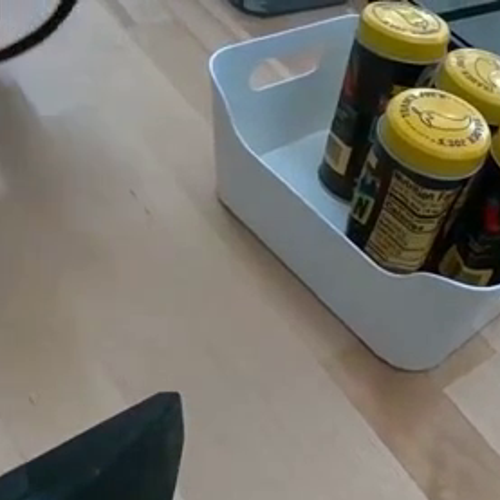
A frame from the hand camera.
[request] Which thirds line could the lid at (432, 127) reach without crossing the centre of the frame: left or right?
[reply] right
[request] Pushing it away from the image centre, which direction does the lid go: right or left?
[reply] right
